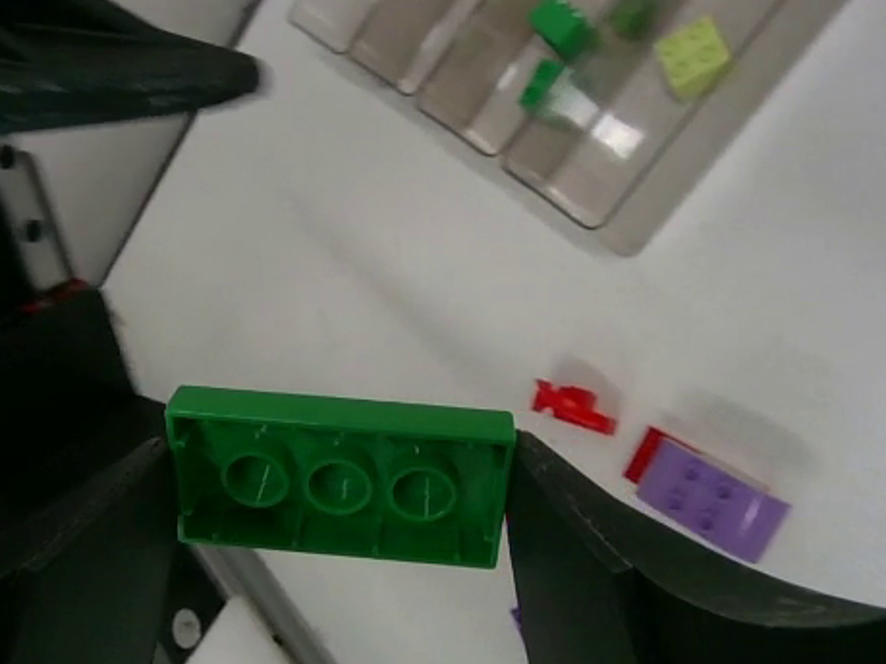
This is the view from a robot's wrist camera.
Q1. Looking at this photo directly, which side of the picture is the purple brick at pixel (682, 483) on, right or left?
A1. right

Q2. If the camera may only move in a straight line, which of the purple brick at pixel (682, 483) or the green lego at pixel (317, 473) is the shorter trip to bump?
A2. the green lego

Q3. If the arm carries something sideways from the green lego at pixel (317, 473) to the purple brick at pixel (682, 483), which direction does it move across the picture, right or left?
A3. right

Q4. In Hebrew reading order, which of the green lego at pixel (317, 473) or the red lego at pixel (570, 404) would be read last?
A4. the green lego

